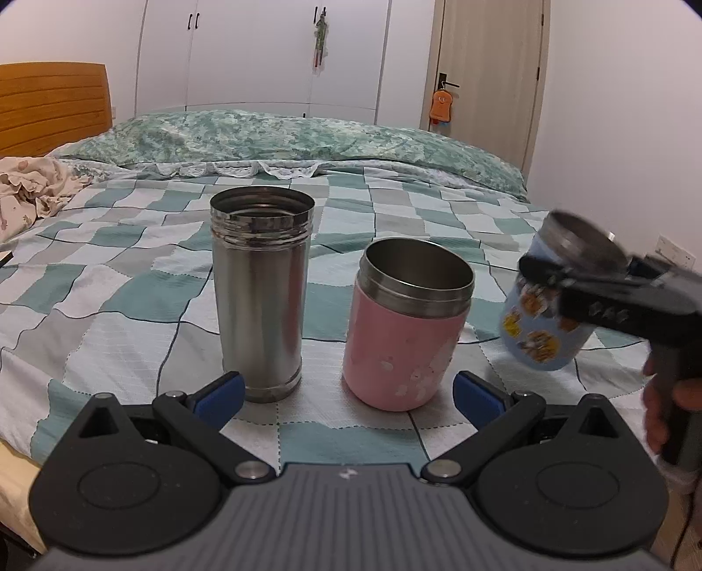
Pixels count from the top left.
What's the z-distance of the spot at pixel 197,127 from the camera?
Around 97.1 cm.
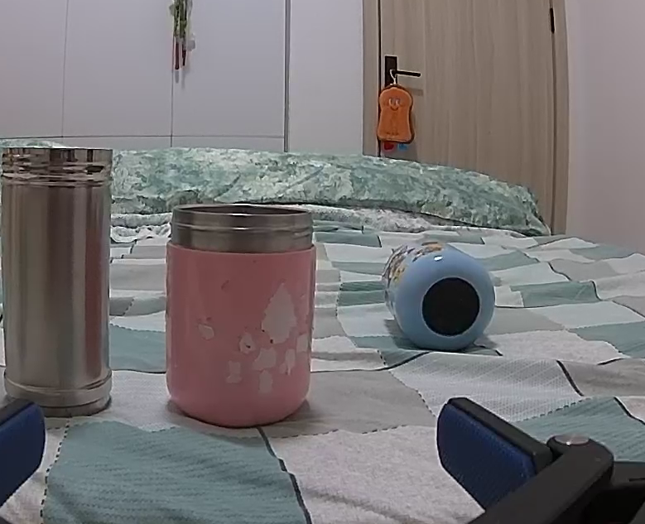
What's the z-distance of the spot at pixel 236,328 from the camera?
Around 30.6 cm.
